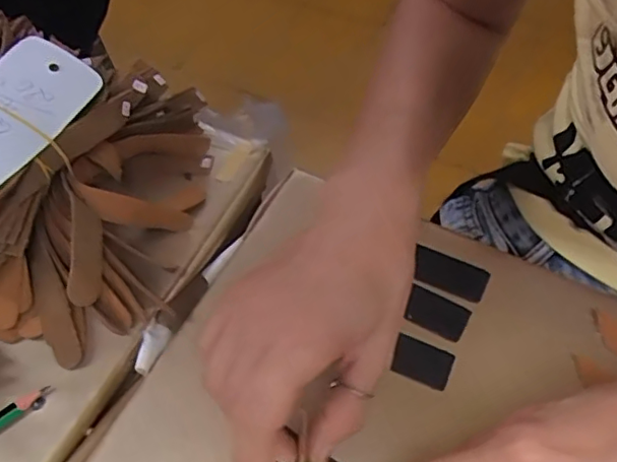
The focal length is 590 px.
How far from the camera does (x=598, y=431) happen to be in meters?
0.229

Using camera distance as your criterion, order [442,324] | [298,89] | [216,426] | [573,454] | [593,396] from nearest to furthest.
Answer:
[573,454]
[593,396]
[216,426]
[442,324]
[298,89]

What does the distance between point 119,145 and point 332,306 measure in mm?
196

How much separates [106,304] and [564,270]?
0.293m

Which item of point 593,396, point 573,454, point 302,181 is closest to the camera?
point 573,454

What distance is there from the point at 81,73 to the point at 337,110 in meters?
1.693

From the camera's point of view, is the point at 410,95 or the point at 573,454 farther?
the point at 410,95

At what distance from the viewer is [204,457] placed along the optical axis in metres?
0.284

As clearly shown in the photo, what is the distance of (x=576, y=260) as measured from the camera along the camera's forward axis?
0.395 meters

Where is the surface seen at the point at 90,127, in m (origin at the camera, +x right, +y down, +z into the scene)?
(-0.123, -0.058, 0.333)

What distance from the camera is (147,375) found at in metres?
0.306

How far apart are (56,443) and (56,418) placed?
0.012 metres

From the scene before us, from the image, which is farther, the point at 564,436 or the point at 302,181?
the point at 302,181

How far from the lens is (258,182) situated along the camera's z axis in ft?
1.282

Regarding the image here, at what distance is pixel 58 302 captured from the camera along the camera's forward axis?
30.6 centimetres

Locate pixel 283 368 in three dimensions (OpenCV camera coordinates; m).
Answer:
(-0.010, 0.053, 0.224)

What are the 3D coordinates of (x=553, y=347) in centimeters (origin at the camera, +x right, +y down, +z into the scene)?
(12.9, 6.3, 32.2)

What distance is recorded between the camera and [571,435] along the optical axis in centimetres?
22.7

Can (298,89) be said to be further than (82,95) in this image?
Yes

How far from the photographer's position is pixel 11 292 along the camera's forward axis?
0.304m

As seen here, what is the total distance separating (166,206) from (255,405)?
0.167 meters

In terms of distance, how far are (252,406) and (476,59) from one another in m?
0.263

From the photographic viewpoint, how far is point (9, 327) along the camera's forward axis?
0.307 metres
